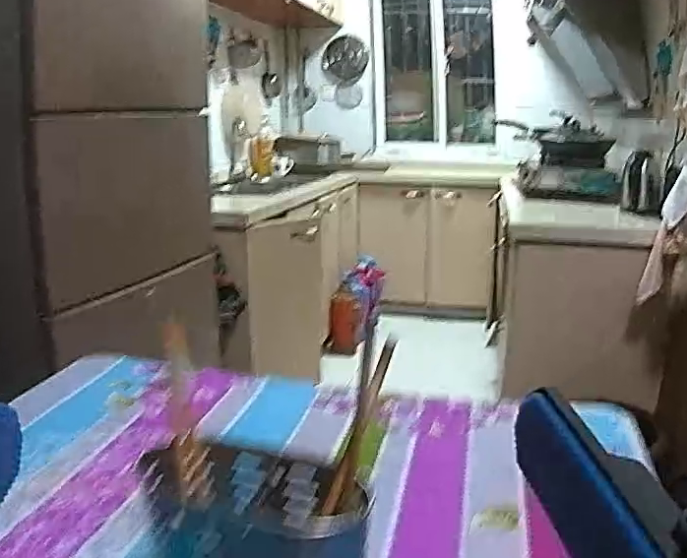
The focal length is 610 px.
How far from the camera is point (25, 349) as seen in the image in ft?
3.297

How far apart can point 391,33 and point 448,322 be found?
177.5cm

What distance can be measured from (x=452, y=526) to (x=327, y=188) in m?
2.294

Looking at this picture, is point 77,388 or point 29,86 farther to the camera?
point 29,86

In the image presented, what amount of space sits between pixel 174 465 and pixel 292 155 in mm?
2848

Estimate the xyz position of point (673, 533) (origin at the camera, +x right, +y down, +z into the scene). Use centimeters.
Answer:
(5.3, 4.0, 7.9)

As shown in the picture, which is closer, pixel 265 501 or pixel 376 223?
pixel 265 501

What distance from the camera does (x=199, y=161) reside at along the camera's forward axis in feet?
4.434

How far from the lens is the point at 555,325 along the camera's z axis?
66.45 inches

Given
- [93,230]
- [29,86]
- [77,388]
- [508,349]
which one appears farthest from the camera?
[508,349]

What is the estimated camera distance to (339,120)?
358.2cm

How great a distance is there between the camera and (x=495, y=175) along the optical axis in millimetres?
3067

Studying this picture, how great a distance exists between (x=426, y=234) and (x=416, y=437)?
8.493 feet

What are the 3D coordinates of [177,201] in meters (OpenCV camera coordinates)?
(-0.363, -0.170, 1.286)

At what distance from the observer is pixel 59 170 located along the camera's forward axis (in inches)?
36.88

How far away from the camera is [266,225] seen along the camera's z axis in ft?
6.351

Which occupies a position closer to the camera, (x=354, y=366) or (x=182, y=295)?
(x=182, y=295)

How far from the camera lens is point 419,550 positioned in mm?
481

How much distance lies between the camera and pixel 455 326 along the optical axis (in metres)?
3.176

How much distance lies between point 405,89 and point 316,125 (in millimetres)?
599

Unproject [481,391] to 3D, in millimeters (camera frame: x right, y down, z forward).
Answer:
(575, 464, 2426)

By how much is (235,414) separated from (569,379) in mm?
1319

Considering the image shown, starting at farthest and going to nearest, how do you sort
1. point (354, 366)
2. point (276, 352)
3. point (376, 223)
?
point (376, 223) → point (354, 366) → point (276, 352)
